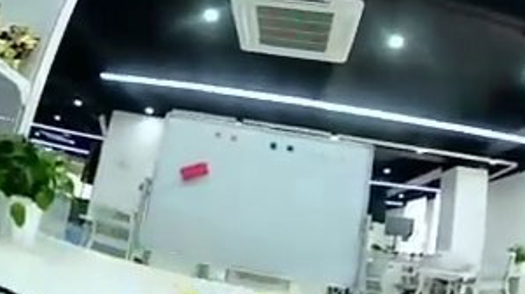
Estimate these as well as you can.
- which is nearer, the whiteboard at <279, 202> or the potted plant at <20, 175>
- The potted plant.
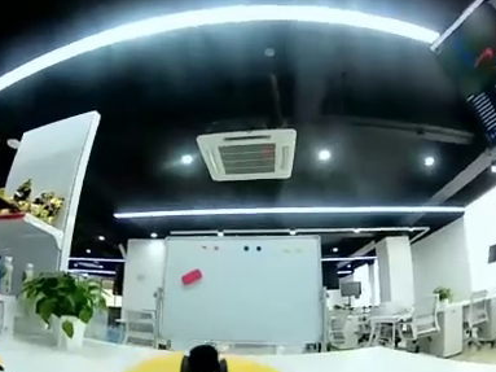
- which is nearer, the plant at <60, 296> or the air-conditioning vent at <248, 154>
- The plant.
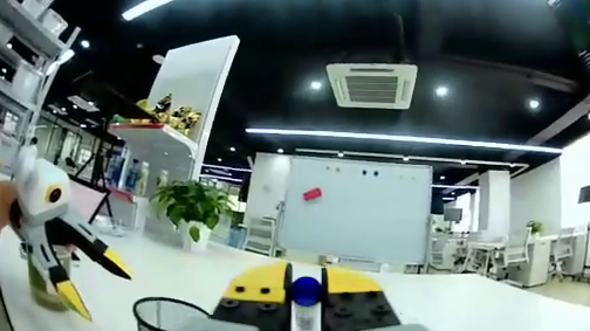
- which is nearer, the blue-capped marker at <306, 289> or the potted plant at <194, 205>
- The blue-capped marker.
